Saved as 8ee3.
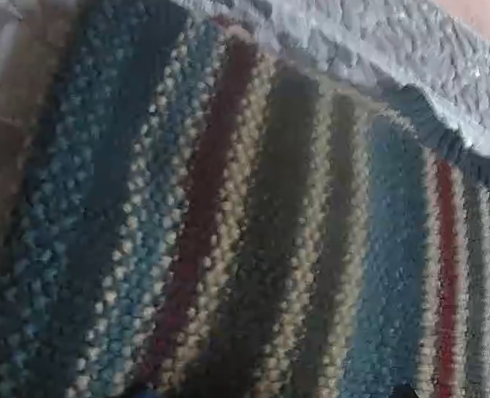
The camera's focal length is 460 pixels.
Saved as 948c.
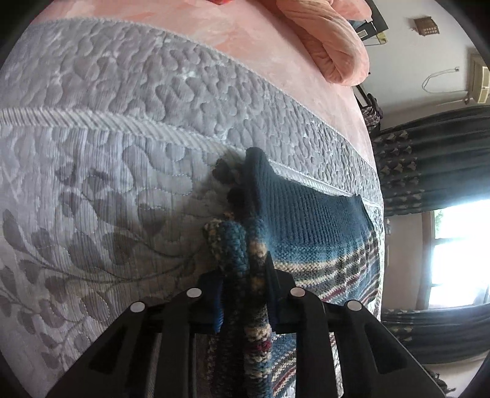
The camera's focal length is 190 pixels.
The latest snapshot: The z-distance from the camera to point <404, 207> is 1665 mm.
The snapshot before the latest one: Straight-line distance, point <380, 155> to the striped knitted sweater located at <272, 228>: 66 mm.
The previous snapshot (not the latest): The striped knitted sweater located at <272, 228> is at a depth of 137 mm.
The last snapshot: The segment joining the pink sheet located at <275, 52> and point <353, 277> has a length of 459 mm.
